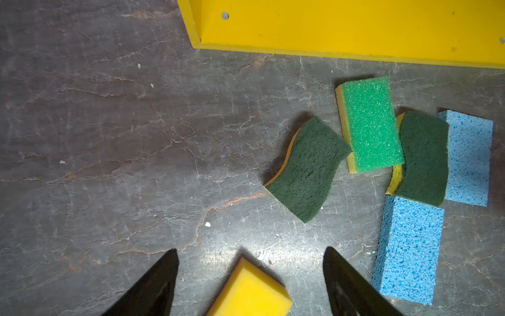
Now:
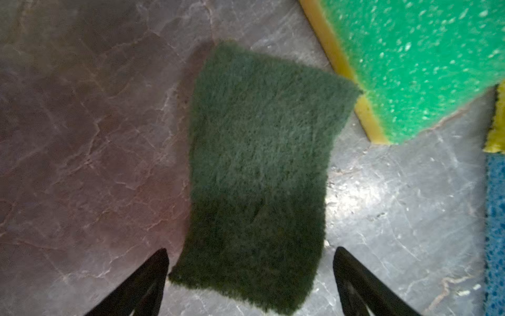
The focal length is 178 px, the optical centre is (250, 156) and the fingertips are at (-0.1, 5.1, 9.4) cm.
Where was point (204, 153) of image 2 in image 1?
[300, 146]
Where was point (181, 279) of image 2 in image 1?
[272, 189]
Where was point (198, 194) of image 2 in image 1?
[291, 159]
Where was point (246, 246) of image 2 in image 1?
[300, 186]
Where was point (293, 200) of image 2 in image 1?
[323, 175]
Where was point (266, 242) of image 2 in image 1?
[307, 187]
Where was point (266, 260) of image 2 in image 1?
[304, 195]
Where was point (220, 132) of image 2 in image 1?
[306, 142]
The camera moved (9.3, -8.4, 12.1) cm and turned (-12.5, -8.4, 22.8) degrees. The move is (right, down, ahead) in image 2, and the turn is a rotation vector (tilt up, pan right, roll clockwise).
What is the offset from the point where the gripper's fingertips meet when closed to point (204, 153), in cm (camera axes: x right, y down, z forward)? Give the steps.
In image 1: (300, 146)
Lens distortion: small
Corrected for the turn = (300, 146) rotated by (12.5, 8.4, -22.8) degrees = (315, 79)
Shift in x = 315 − 204 = 111 px
Pixels from centre = 315 − 250 = 65 px
Depth = (focal length × move right − pixels from centre × move ahead) / shift = (178 × 9.3 − 65 × 12.1) / 111 = (1655.4 − 786.5) / 111 = 868.9 / 111 = 7.8 cm
Right of the camera = (x − centre x) × depth / focal length = (204 − 250) × 7.8 / 178 = -2.0 cm
Down from the camera = (y − centre y) × depth / focal length = (153 − 156) × 7.8 / 178 = -0.1 cm
Offset = (right, down, depth) − fingertips = (-2.0, -0.1, 7.8) − (-0.1, 5.1, 9.4) = (-1.9, -5.2, -1.6) cm
Would closing now pinch that exact spot? no
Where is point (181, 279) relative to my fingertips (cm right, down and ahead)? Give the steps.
In image 1: (272, 189)
Lens distortion: small
Corrected for the turn = (272, 189) rotated by (12.5, 8.4, -22.8) degrees = (302, 135)
Shift in y = 135 − 279 = -144 px
Pixels from centre = 135 − 156 = -21 px
Depth = (focal length × move down − pixels from centre × move ahead) / shift = (178 × (-8.4) − (-21) × 12.1) / (-144) = (-1495.2 − (-254.1)) / (-144) = -1241.1 / (-144) = 8.6 cm
Right of the camera ≈ -3.4 cm
Down from the camera ≈ 5.5 cm
Offset = (right, down, depth) − fingertips = (-3.4, 5.5, 8.6) − (-0.1, 5.1, 9.4) = (-3.3, 0.4, -0.8) cm
Would closing now pinch that exact spot? maybe
